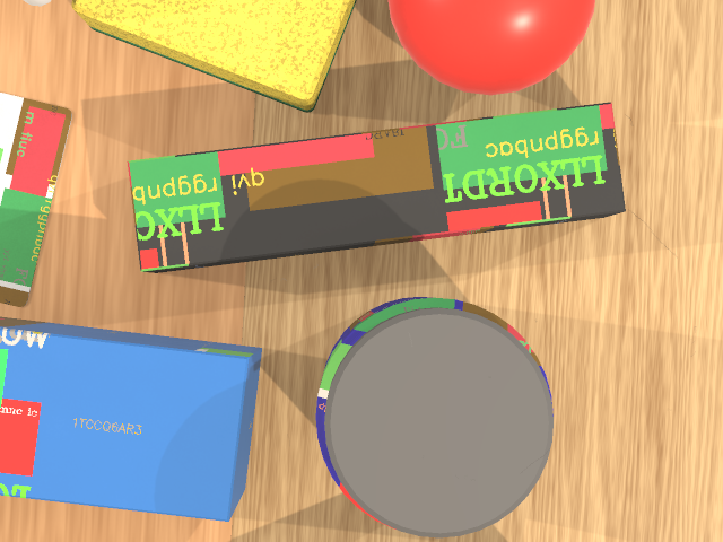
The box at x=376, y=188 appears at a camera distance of 43.0 centimetres.
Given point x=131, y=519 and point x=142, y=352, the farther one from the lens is point x=131, y=519.
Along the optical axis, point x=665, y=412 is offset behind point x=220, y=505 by 7.1 centimetres.
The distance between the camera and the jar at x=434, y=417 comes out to 36.6 centimetres.
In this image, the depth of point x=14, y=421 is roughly 39.7 centimetres.
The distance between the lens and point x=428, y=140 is 43.1 centimetres.
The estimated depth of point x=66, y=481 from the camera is 39.6 centimetres.
